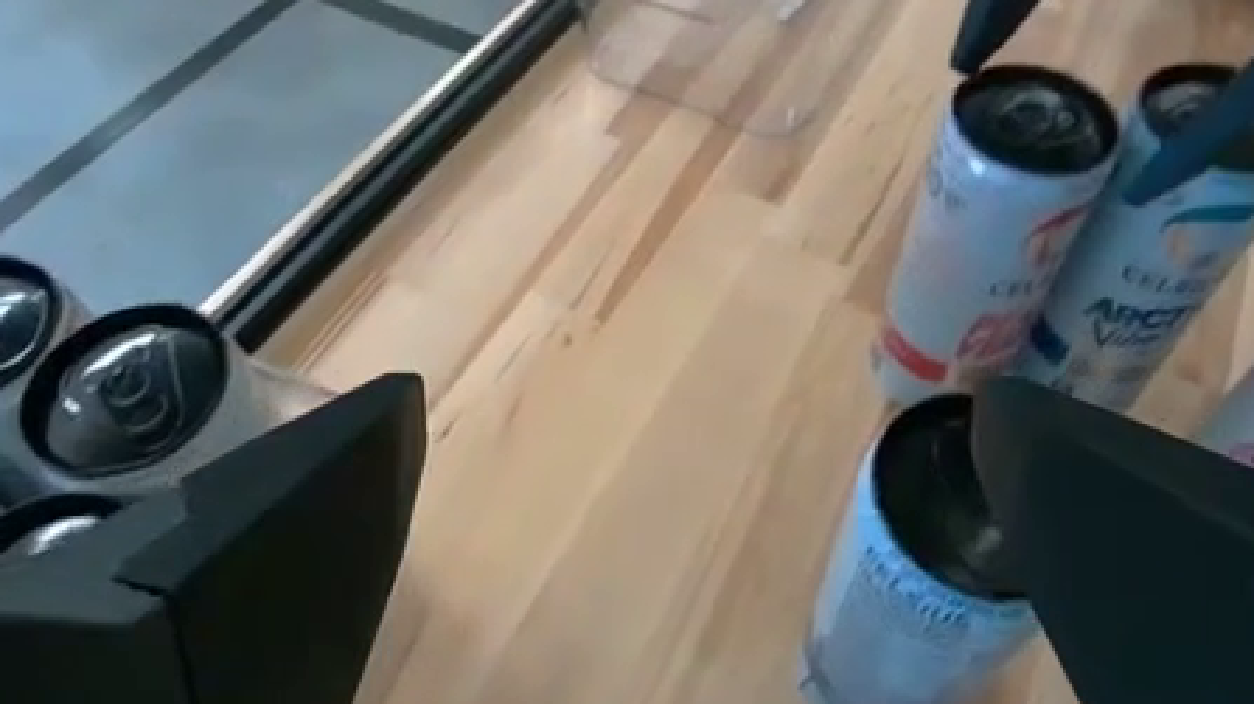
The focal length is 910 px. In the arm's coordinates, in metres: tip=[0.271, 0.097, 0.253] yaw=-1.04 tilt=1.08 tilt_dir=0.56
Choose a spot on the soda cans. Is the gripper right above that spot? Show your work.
Soda cans: pixel (994, 228)
Where the gripper would land: below the picture
Gap right in the picture ≈ 0.105 m
Gap up in the picture ≈ 0.154 m
Picture right, in the arm's axes = (cos(yaw), sin(yaw)) = (cos(-1.04), sin(-1.04)) = (0.506, -0.862)
Picture up, in the arm's axes = (-sin(yaw), cos(yaw)) = (0.862, 0.506)
Move = gap right × picture right + gap up × picture up = 0.105 × (0.506, -0.862) + 0.154 × (0.862, 0.506) = (0.186, -0.013) m
Target = tip + move = (0.271, 0.097) + (0.186, -0.013) = (0.457, 0.084) m
Distance to move = √(0.186² + (-0.013)²) = 0.186 m
Lined up (within 0.02 m)? 0.186 ≥ 0.02, so no
